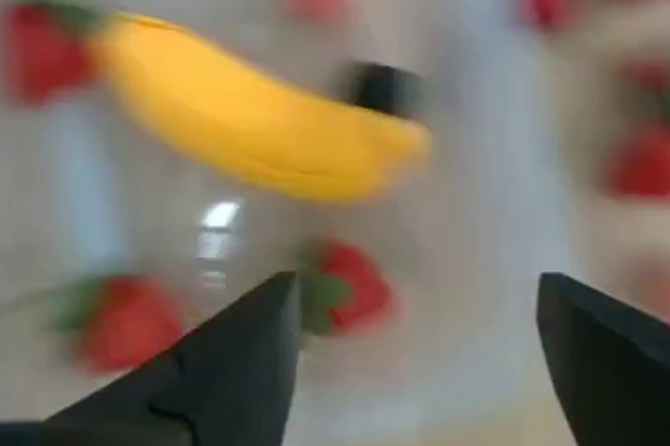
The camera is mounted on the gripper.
Operator: If this photo were mirrored horizontally, would the yellow fruit at pixel (317,148) appear to the left or right of the red strawberry at pixel (48,66)?
Robot: left
Operator: If the camera pans steadily, which direction, left or right, makes the red strawberry at pixel (48,66) drop out of view soonest?
Robot: right
